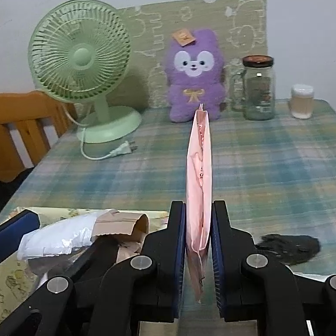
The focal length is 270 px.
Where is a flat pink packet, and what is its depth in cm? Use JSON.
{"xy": [199, 173], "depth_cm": 11.3}
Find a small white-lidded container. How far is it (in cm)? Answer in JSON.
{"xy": [302, 101], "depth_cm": 58.9}
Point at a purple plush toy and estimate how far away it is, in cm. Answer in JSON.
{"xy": [195, 77], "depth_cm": 59.8}
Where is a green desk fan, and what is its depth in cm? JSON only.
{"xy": [80, 59], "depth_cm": 46.2}
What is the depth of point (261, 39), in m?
0.641
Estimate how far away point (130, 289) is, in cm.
6.7
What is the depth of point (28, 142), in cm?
78.2
